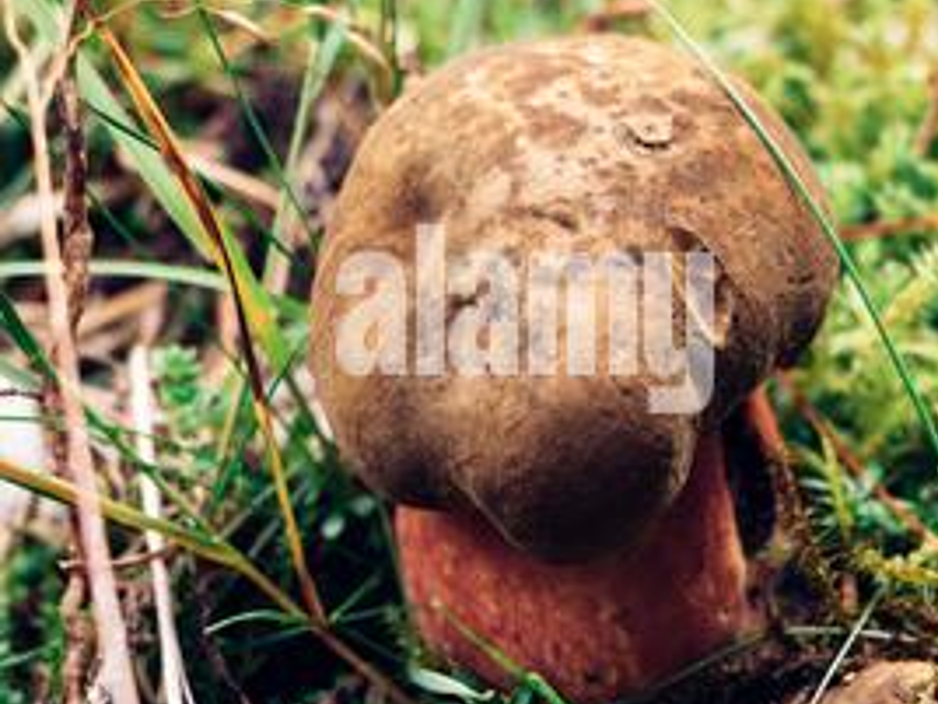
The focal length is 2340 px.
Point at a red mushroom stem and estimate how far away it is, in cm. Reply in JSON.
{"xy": [593, 597], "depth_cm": 30.5}
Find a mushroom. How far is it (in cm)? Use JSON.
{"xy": [558, 443], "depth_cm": 27.9}
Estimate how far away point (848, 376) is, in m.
0.347
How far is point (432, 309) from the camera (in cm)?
28.9
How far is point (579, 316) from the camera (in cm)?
28.1
